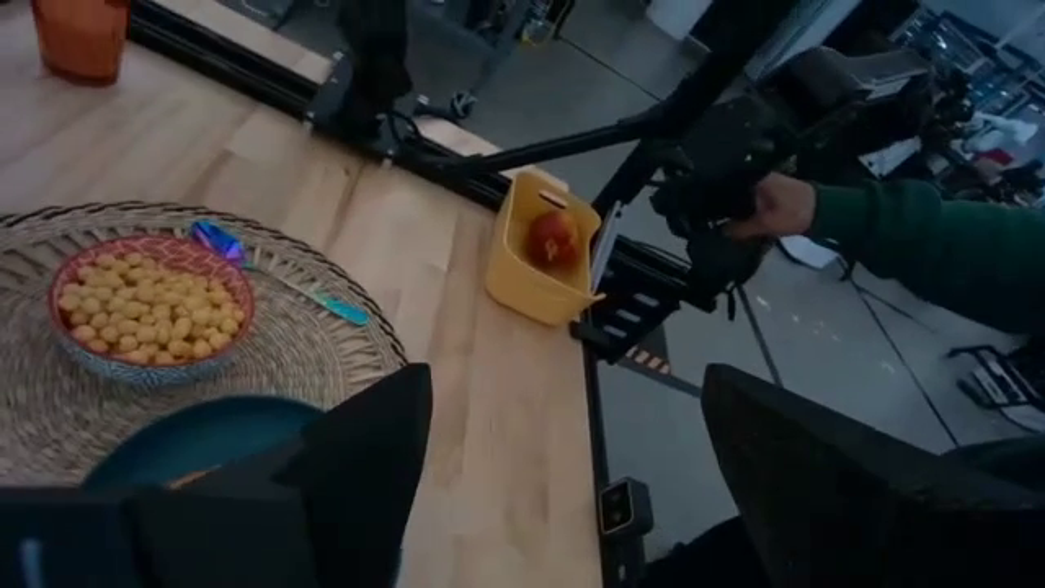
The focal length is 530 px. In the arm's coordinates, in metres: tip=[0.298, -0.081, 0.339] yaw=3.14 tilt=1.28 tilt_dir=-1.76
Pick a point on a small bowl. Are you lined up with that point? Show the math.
Small bowl: at (180, 253)
Going straight down, the gripper lands: below the picture
Gap right in the picture ≈ -0.164 m
Gap up in the picture ≈ 0.269 m
Picture right, in the arm's axes = (cos(yaw), sin(yaw)) = (cos(3.14), sin(3.14)) = (-1.000, 0.002)
Picture up, in the arm's axes = (-sin(yaw), cos(yaw)) = (-0.002, -1.000)
Move = gap right × picture right + gap up × picture up = -0.164 × (-1.000, 0.002) + 0.269 × (-0.002, -1.000) = (0.163, -0.269) m
New position = tip + move = (0.298, -0.081) + (0.163, -0.269) = (0.461, -0.350) m
Distance to move = √(0.163² + (-0.269)²) = 0.315 m
Lined up (within 0.02 m)? 0.315 ≥ 0.02, so no
